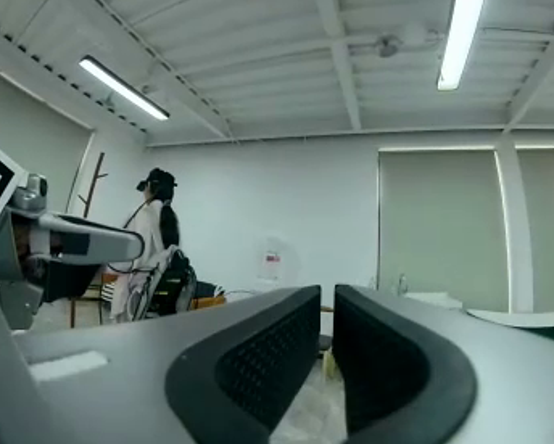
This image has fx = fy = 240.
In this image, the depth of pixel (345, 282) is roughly 9 feet.
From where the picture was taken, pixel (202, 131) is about 12 feet away.
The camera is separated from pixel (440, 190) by 8 feet.
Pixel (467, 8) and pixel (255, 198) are 10 feet apart.
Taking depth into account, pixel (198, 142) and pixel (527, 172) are 15 feet apart.
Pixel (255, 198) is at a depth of 11 feet.
